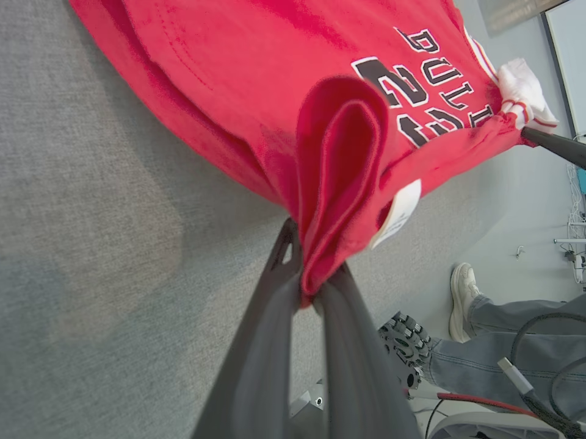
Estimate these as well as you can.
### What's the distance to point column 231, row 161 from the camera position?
Approx. 145 millimetres.

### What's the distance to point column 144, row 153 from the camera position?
Approx. 136 millimetres.

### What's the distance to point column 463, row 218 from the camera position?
Approx. 366 millimetres.

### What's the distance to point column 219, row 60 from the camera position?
Approx. 153 millimetres.

